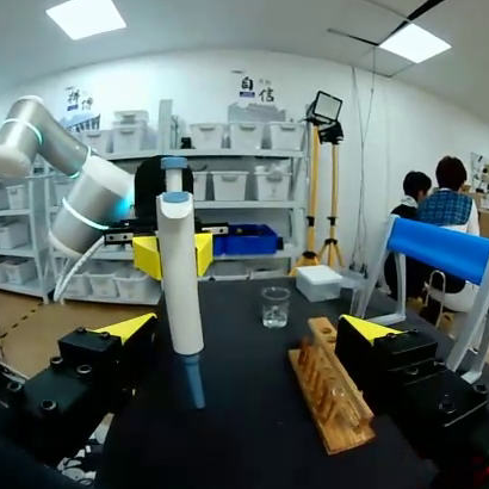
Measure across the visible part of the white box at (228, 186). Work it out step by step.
Real size ≈ 24.5 cm
Edge pixels: (214, 186), (245, 186)
Apparent size = 245 - 214 = 31 px
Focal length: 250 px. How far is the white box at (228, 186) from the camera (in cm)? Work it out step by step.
Depth = focal length * real size / apparent size = 250 * 24.5 / 31 = 197.6 cm
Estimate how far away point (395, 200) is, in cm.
274.5
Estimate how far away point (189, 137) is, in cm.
207.8
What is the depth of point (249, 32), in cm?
191.1
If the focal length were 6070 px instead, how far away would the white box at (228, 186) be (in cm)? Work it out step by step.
Depth = focal length * real size / apparent size = 6070 * 24.5 / 31 = 4797.3 cm
